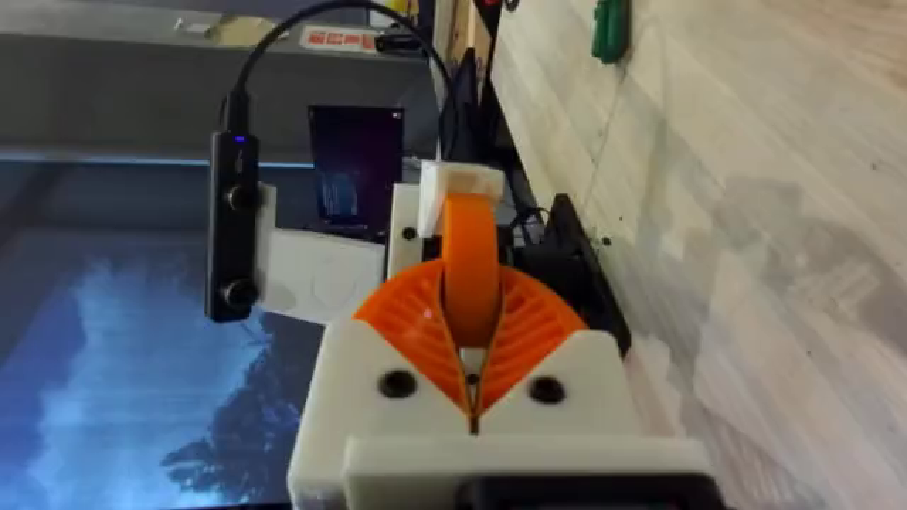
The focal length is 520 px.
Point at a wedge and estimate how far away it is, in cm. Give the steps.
Location: (471, 269)
Edges: (444, 269), (500, 269)
Size in pixels = 500 - 444 = 56 px
Actual size ≈ 2.0 cm
Depth = focal length · actual size / size in pixels = 520 · 2.0 / 56 = 18.6 cm
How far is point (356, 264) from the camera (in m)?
0.323
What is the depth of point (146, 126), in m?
3.529
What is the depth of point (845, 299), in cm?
22.8
